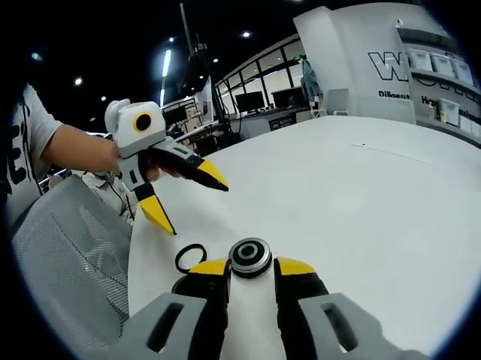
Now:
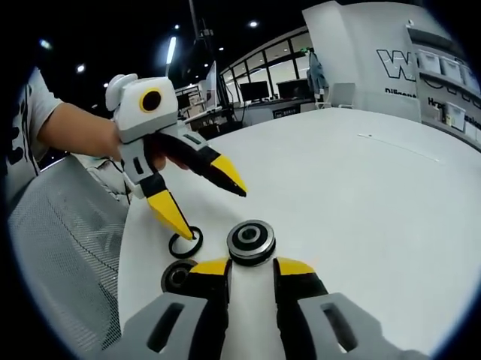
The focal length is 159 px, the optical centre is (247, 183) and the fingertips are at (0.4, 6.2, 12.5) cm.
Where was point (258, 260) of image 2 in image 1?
[256, 273]
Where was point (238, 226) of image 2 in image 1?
[238, 244]
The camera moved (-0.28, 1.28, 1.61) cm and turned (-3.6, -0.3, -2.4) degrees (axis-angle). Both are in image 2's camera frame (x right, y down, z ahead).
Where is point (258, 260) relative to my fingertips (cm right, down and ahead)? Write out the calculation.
In image 1: (256, 273)
Lens distortion: too large to triangulate
Estimated depth: about 12.0 cm
Right of the camera: about 0.9 cm
Down from the camera: about 6.3 cm
Offset = (right, down, depth) - fingertips = (0.9, 6.3, 12.0) - (0.4, 6.2, 12.5) = (0.5, 0.1, -0.5) cm
Would the fingertips close on that exact spot? yes
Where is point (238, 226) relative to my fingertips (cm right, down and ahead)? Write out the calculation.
In image 1: (238, 244)
Lens distortion: small
Without the rotation = (238, 244) rotated by (3.6, 0.3, 2.4) degrees = (237, 232)
Parallax in y = 232 - 226 = 6 px, too small to triangulate
Estimated depth: about 14.5 cm
Right of the camera = (x - centre x) * depth / focal length = (238 - 247) * 14.5 / 159 = -0.8 cm
Down from the camera = (y - centre y) * depth / focal length = (226 - 183) * 14.5 / 159 = 3.9 cm
Offset = (right, down, depth) - fingertips = (-0.8, 3.9, 14.5) - (0.4, 6.2, 12.5) = (-1.2, -2.3, 2.0) cm
Would the fingertips close on that exact spot? no
